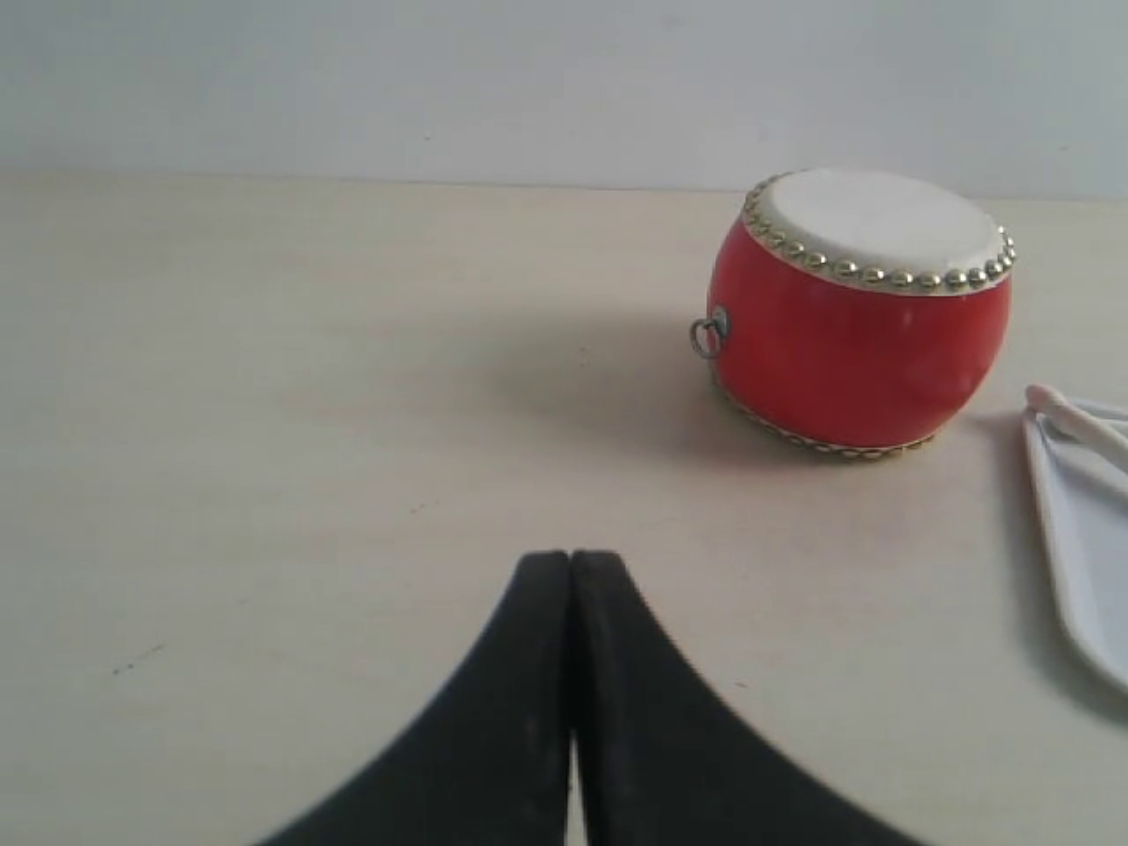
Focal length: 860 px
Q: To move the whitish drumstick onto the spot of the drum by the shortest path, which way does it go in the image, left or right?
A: Left
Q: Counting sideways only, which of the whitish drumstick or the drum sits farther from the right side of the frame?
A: The drum
